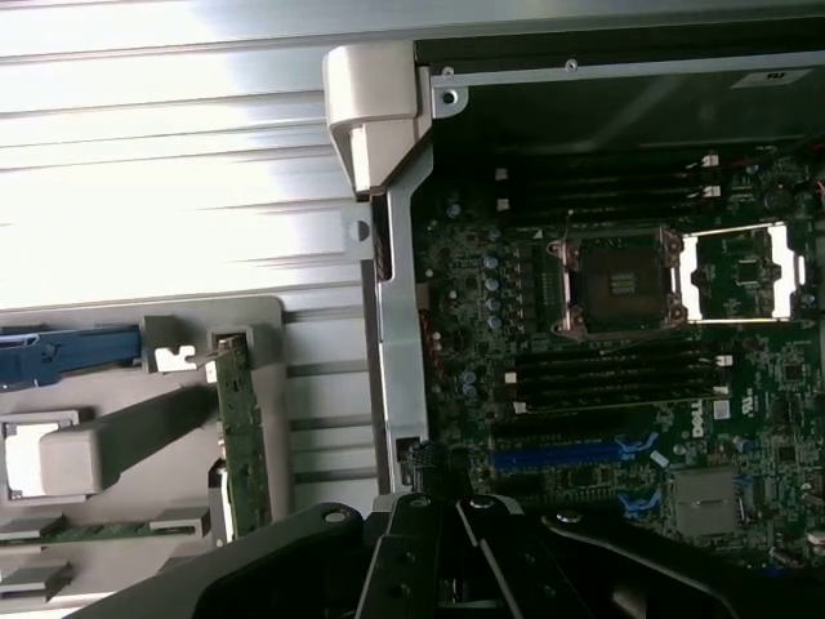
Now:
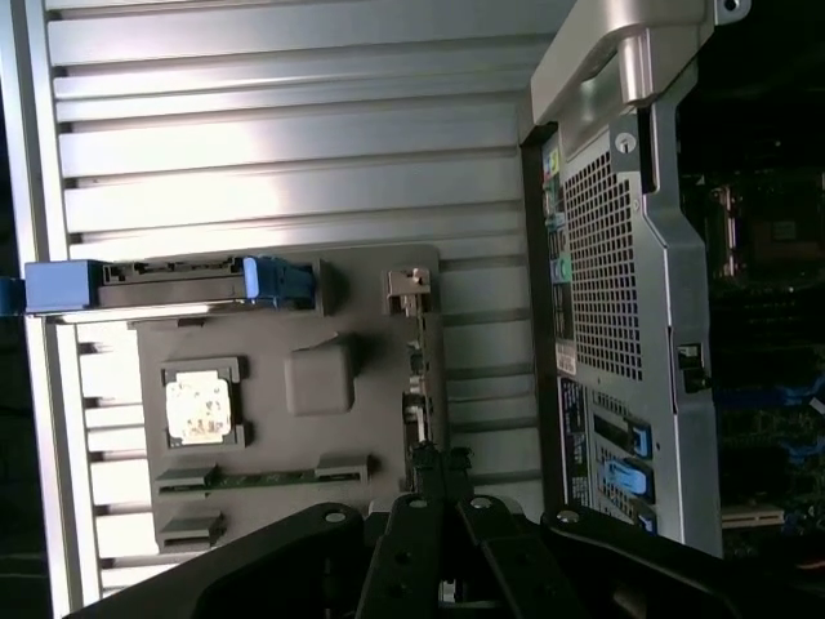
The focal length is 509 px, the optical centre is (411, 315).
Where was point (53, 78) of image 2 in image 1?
out of view
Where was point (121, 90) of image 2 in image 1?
out of view
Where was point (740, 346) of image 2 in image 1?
[578, 400]
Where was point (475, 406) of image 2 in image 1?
[320, 457]
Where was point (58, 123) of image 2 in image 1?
out of view
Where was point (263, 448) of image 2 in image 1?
[109, 497]
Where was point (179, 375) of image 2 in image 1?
[20, 428]
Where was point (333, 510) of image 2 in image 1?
on the gripper
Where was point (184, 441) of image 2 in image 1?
[25, 493]
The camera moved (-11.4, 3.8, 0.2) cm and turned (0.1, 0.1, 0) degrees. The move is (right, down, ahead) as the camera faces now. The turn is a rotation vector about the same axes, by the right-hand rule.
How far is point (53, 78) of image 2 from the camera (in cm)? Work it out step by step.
Same point in image 1: out of view, so can't triangulate
Estimated depth ≈ 36.2 cm
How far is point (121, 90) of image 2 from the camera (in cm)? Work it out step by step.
Same point in image 1: out of view, so can't triangulate
Estimated depth ≈ 36.2 cm
